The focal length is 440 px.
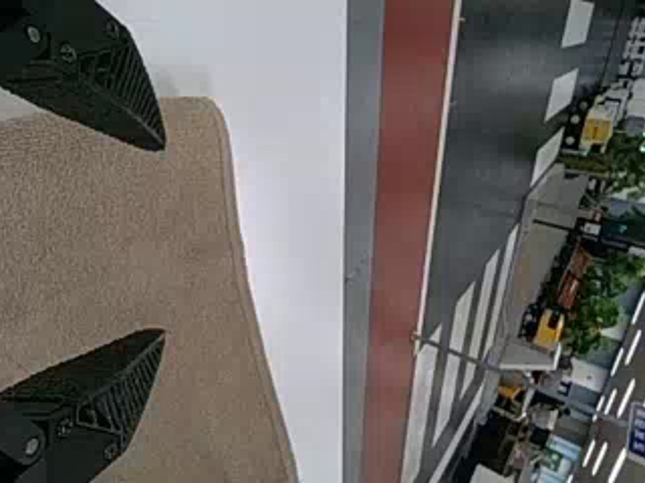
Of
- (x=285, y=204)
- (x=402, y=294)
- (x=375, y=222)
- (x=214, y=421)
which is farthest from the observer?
(x=402, y=294)

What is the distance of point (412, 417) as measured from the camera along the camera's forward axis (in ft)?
13.620

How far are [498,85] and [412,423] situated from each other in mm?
3211

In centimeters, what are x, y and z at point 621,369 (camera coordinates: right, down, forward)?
(658.7, 281.7, 942.5)

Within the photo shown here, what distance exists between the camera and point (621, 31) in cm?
924.9

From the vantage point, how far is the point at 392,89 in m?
2.215

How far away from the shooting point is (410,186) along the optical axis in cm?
271.2

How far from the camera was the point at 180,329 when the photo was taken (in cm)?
34.7

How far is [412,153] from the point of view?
2.624 meters

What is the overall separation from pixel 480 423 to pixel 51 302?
8.633 m

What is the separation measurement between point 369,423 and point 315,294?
3031 mm

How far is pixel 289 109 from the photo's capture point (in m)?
0.420

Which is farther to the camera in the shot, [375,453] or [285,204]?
[375,453]

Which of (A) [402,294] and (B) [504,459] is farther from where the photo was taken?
(B) [504,459]

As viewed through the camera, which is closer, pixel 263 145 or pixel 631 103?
pixel 263 145

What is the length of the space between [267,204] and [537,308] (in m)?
9.610

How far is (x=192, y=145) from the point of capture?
0.309 meters

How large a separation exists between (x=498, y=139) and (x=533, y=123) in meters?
1.385

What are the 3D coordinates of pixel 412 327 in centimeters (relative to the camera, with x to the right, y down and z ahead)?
(71.8, 68.4, 347.8)

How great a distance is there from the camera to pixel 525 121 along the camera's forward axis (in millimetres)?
4820

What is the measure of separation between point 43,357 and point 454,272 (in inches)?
158.19

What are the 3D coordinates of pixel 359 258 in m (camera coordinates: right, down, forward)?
(0.208, 0.095, 2.421)

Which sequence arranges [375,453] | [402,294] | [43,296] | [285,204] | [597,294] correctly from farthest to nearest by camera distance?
[597,294], [375,453], [402,294], [285,204], [43,296]
